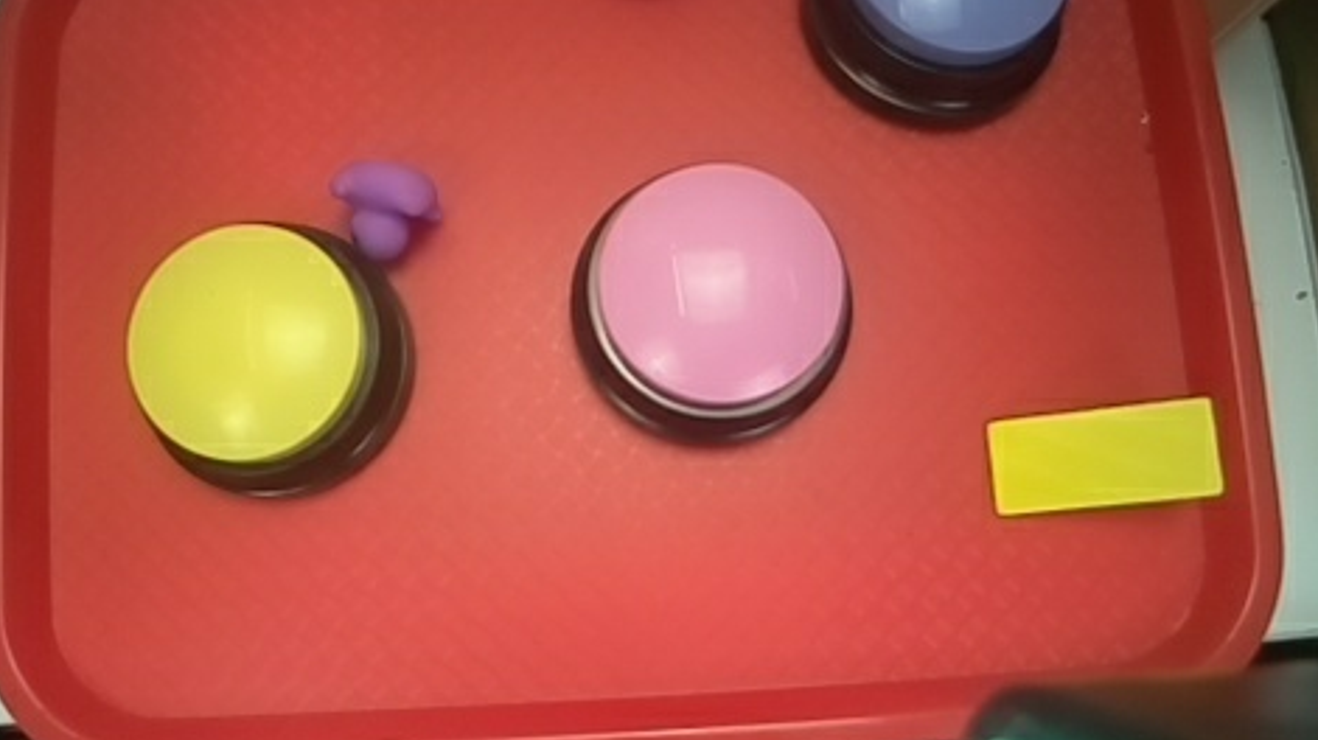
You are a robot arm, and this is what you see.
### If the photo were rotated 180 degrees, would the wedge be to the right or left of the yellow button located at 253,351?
left

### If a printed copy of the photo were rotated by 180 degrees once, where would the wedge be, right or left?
left

